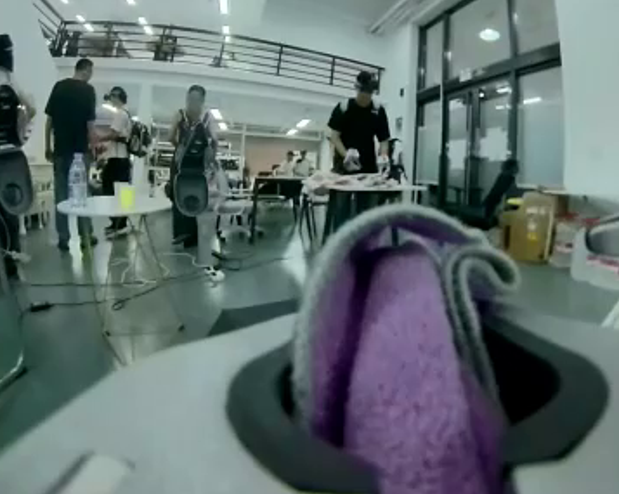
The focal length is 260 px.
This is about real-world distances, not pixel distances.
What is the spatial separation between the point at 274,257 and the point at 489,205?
2.241 meters

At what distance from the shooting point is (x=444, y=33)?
3.606 metres

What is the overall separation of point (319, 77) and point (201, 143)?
4.279 metres

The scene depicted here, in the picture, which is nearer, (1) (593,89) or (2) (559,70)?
(1) (593,89)

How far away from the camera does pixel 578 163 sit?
5.774ft

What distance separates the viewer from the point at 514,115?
2673 millimetres

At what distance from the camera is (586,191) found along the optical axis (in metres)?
1.743

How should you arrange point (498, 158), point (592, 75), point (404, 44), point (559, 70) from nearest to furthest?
1. point (592, 75)
2. point (559, 70)
3. point (498, 158)
4. point (404, 44)

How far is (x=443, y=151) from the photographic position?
4.262 m

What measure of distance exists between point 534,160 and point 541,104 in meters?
0.829

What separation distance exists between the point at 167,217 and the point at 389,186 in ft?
12.613

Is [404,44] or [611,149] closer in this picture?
[611,149]

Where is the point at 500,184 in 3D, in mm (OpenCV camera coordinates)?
(1892, -556, 2119)

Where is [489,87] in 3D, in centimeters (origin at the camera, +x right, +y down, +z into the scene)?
(278.8, -251.0, 297.1)

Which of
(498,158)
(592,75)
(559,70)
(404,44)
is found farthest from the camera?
(404,44)

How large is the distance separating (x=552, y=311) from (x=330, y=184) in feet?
5.574

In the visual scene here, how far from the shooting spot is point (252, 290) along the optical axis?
2017 mm

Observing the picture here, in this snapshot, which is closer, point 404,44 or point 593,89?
point 593,89

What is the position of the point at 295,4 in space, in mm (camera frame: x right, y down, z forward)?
(-806, -5528, 4711)

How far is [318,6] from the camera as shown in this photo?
15.197 feet

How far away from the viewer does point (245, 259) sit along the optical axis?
2.630m

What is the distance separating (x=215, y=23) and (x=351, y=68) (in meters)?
3.575

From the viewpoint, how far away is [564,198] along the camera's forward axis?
1.891 m
